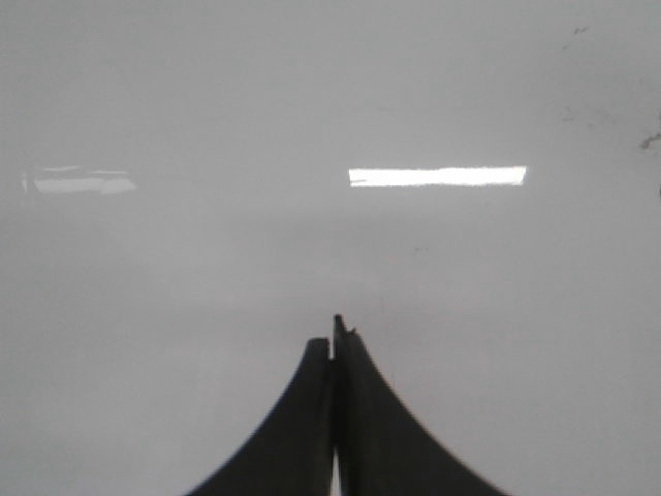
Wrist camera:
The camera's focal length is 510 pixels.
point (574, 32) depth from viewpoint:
34 cm
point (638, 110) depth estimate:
33 cm
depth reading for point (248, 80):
36 cm
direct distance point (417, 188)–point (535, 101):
10 cm
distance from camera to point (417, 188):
35 cm
